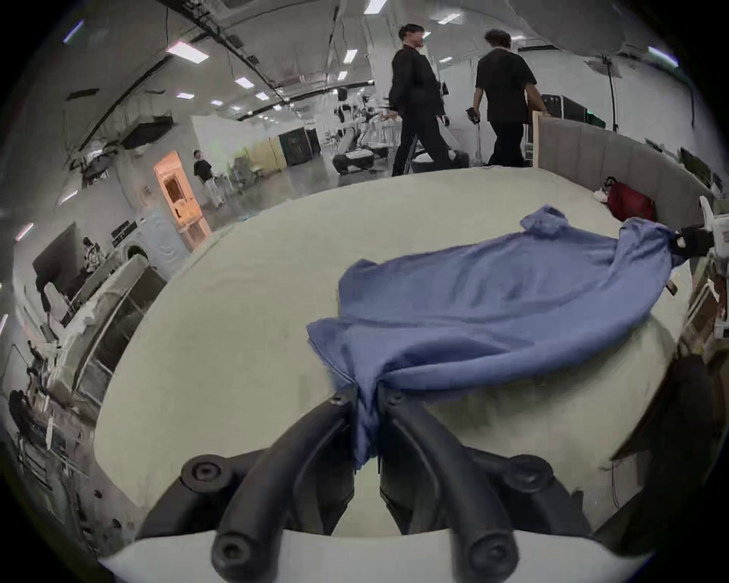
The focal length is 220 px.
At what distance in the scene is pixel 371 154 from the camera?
3.152 meters

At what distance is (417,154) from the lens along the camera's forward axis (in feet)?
7.356

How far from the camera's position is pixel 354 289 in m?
0.332

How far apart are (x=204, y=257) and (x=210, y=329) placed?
1.713ft

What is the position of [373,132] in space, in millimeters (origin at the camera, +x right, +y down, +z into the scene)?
(186, -3497, 3876)

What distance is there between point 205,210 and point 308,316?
7.274 meters

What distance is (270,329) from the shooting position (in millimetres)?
333

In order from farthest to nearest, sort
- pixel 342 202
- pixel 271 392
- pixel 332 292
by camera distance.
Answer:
pixel 342 202 → pixel 332 292 → pixel 271 392

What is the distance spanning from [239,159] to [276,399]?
22.399 feet

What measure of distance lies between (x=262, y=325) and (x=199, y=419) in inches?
7.57

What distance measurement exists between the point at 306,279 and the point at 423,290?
0.775 ft

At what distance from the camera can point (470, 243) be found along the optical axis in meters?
0.407

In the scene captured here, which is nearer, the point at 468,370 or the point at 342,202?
the point at 468,370

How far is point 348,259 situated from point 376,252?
0.059 meters

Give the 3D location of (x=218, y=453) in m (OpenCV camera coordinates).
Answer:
(-0.189, 0.207, 0.183)

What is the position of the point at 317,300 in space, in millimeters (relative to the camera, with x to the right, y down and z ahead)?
(-81, 14, 366)

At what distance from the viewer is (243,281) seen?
472 millimetres

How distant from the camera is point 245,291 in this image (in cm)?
43.9

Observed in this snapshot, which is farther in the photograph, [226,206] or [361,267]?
[226,206]

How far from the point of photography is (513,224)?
44.2 centimetres

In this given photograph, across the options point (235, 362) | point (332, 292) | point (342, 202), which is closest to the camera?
point (235, 362)

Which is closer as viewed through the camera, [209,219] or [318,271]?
[318,271]

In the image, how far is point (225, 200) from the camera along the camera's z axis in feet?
17.272
